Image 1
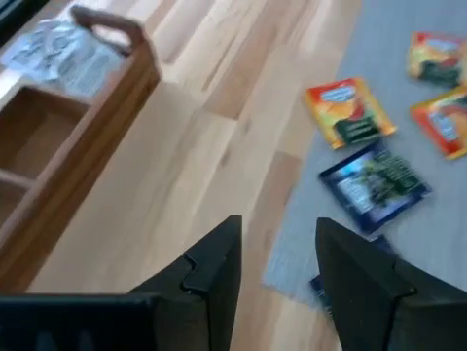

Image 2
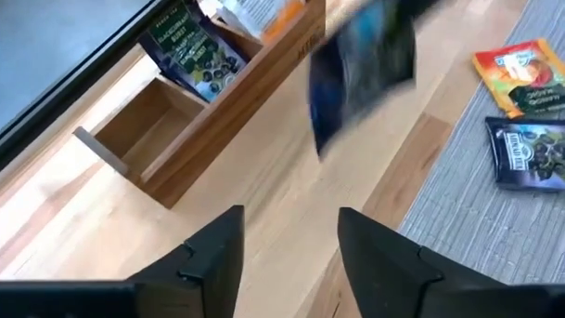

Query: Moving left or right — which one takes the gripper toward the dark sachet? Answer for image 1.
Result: Right.
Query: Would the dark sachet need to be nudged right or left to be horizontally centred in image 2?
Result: Left.
